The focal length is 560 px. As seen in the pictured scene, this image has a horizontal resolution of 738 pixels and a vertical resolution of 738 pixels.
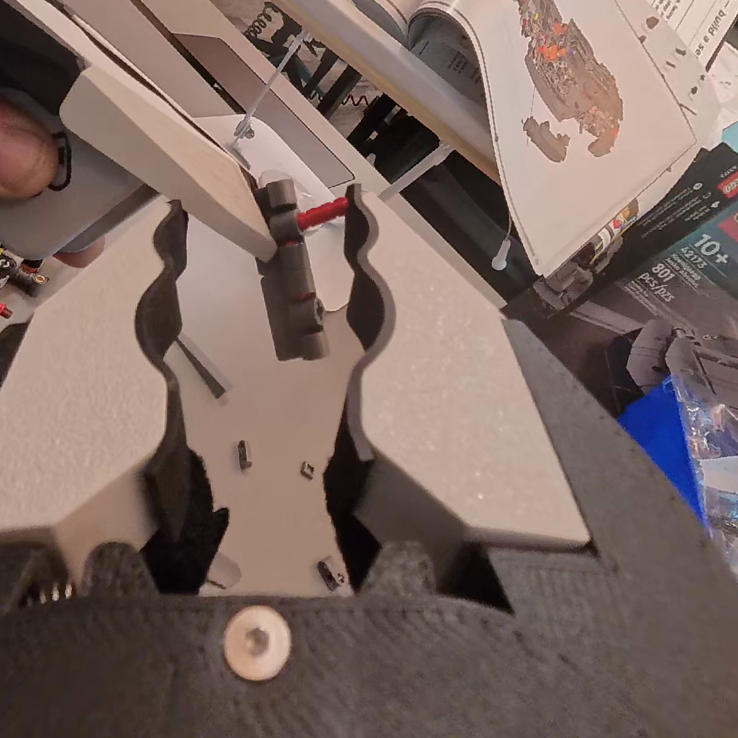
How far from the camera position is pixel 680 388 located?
1.790 ft

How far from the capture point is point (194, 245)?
38.5cm

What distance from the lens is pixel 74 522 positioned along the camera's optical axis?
0.062 m

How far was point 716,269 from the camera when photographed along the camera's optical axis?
0.534 m

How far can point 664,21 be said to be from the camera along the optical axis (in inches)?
18.15

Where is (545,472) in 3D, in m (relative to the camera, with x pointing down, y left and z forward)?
(0.011, -0.020, 0.078)

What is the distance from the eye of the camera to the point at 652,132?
467 millimetres

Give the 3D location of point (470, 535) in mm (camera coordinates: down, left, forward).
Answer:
(17, -10, 70)

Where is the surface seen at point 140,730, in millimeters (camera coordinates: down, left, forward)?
(28, 19, 48)

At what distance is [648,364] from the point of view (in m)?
0.593

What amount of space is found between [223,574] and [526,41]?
37.7cm

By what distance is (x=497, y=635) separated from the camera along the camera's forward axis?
0.059m

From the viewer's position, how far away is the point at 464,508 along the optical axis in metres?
0.072
